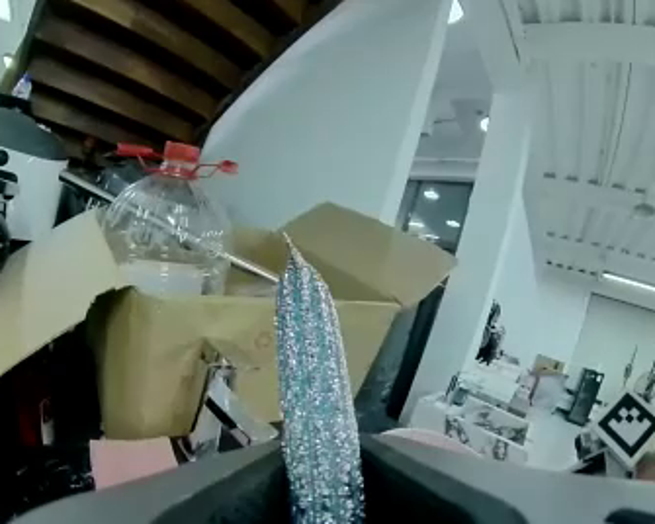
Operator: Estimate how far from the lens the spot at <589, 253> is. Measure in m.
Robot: ~3.560 m
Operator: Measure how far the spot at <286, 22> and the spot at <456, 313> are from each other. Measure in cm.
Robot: ~187.8 cm
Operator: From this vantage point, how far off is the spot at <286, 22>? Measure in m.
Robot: ~1.397 m
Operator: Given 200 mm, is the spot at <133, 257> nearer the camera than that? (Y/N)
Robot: N
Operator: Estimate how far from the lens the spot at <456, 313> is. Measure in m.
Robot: ~1.549 m
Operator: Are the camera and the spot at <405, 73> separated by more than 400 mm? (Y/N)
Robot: Y
